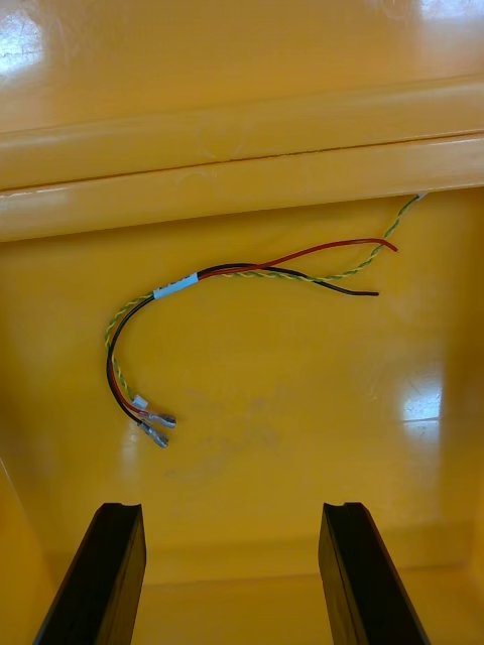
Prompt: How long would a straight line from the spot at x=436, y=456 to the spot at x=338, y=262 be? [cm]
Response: 14.3cm

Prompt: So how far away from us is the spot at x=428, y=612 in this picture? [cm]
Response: 26.6cm

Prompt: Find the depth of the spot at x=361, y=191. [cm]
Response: 12.2cm

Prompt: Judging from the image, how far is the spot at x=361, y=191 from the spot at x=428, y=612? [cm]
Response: 29.2cm

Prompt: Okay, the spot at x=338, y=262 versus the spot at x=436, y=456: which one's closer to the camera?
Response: the spot at x=338, y=262

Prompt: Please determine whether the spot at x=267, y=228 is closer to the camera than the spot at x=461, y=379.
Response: yes

